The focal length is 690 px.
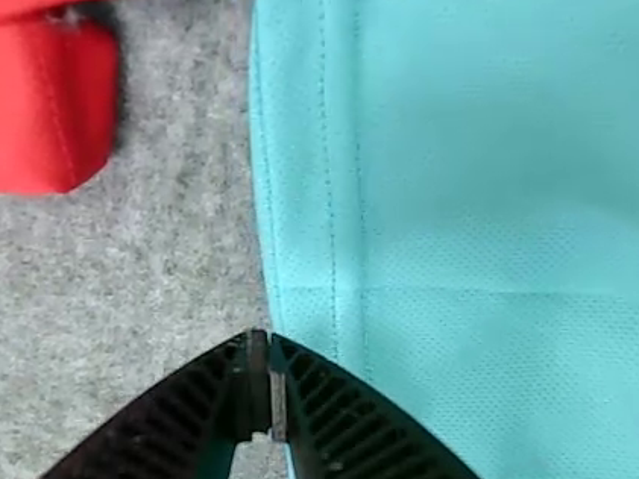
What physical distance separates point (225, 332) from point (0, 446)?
7.3cm

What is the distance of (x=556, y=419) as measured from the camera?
176mm

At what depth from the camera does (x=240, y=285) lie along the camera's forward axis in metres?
0.167

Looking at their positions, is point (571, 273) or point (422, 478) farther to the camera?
point (571, 273)

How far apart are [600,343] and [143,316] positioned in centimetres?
11.1

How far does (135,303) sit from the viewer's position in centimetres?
16.8

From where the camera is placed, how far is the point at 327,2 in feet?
0.423

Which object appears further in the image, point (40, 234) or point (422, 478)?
point (40, 234)

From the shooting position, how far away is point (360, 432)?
0.101 m

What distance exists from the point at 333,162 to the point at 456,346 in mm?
54

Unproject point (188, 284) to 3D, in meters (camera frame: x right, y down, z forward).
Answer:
(-0.032, 0.011, 0.166)

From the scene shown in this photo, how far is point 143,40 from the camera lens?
14.0cm

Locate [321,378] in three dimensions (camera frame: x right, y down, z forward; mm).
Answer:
(0, 24, 117)

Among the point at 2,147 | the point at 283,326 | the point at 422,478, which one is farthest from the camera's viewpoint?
the point at 283,326

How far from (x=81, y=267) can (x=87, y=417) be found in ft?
0.151

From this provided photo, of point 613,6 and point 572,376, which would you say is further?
point 572,376

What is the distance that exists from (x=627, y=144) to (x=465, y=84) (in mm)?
38

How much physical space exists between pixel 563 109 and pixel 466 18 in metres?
0.028

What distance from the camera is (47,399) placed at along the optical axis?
18.0 cm

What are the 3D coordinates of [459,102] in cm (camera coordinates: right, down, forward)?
(2.8, -2.7, 13.9)

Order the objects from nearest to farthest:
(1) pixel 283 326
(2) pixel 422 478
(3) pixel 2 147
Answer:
(2) pixel 422 478
(3) pixel 2 147
(1) pixel 283 326

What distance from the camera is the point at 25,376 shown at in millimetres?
177

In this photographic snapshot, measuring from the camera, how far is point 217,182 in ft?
0.507
